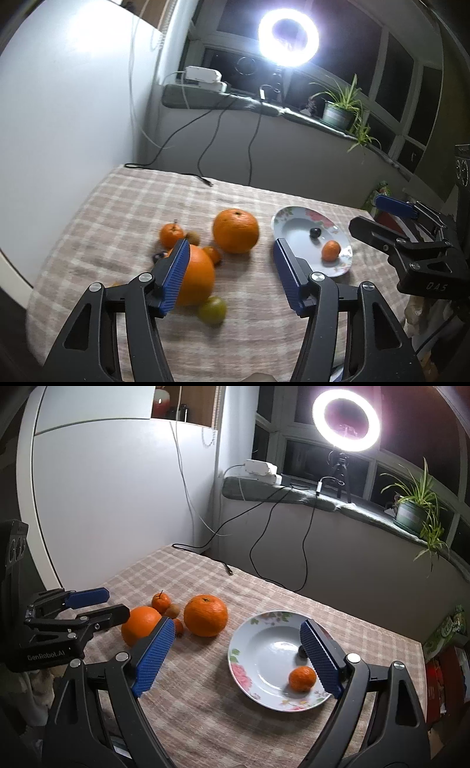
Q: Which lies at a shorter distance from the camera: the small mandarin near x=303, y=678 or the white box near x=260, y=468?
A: The small mandarin.
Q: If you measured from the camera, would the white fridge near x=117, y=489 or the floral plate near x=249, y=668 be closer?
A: The floral plate.
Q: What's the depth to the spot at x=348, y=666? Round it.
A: 6 cm.
